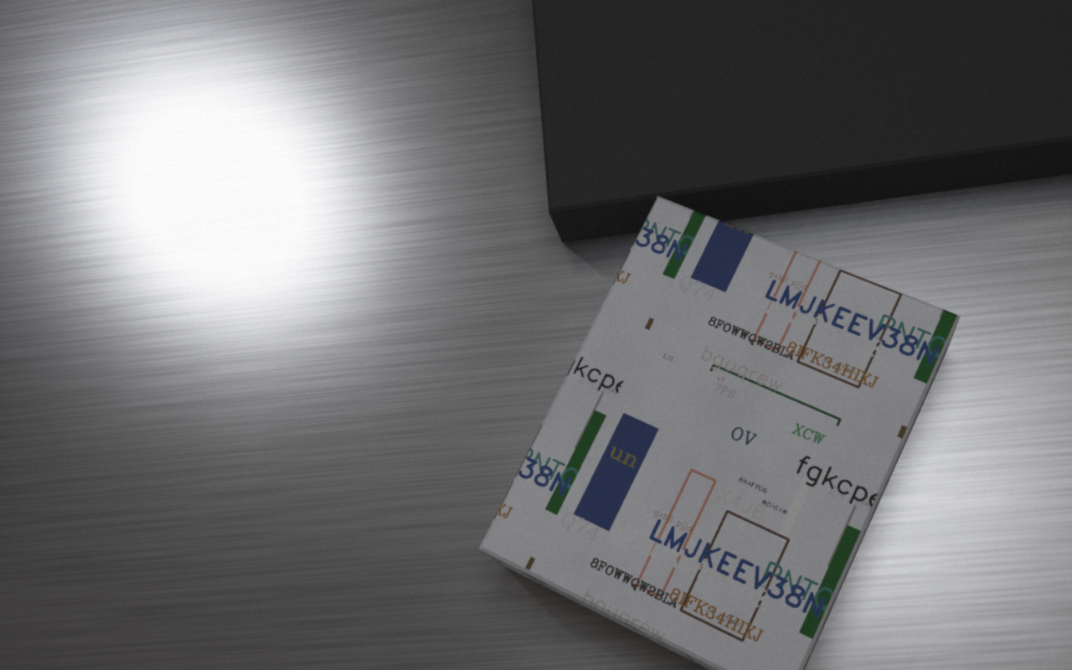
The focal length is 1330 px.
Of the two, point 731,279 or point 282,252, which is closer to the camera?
point 731,279

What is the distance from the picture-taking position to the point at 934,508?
0.319 m

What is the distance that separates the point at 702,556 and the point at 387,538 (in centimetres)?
8.8

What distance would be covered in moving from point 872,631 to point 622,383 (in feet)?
0.274

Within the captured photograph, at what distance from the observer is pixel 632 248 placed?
321 mm

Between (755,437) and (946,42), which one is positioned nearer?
(755,437)

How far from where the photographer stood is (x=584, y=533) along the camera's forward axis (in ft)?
0.992

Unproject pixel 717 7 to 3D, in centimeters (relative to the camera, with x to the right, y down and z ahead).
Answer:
(4.7, -8.5, 34.5)

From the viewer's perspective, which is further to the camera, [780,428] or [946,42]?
[946,42]

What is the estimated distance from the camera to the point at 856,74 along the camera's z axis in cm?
33.2

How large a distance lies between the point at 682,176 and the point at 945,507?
10.3 centimetres

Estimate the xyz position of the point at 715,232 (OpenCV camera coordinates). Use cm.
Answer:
(4.3, -2.5, 31.9)

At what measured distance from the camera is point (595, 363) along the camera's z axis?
0.314m

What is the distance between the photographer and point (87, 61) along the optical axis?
404mm

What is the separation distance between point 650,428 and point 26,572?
0.578 feet

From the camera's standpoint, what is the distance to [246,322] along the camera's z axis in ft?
1.205

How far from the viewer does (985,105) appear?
1.061ft
